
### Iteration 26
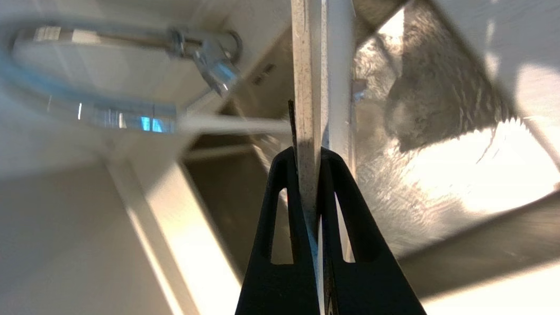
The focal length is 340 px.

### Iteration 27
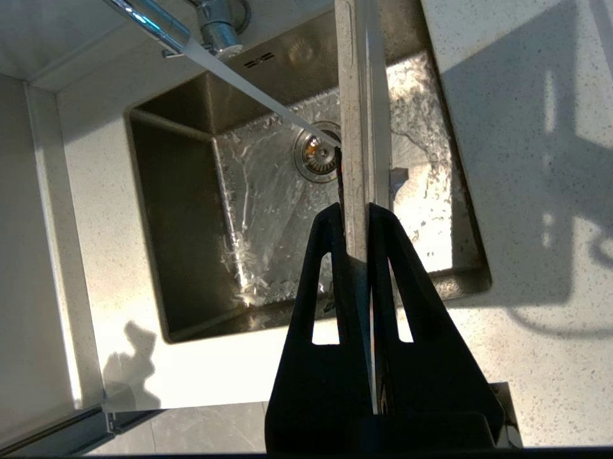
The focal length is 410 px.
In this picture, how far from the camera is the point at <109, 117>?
79.0 cm.
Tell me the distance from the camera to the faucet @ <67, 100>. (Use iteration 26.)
30.1 cm.
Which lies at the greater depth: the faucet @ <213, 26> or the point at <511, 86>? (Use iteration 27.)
The faucet @ <213, 26>.
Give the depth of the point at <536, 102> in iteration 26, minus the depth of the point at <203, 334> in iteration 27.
-37.0 cm.
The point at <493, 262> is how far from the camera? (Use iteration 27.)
45.3 cm.
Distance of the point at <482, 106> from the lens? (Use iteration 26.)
36.0 cm.
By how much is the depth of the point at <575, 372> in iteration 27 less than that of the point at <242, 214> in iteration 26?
35.0 cm.
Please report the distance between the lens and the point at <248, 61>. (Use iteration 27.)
67.0 cm.
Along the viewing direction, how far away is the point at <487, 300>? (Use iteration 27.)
45.3 cm.
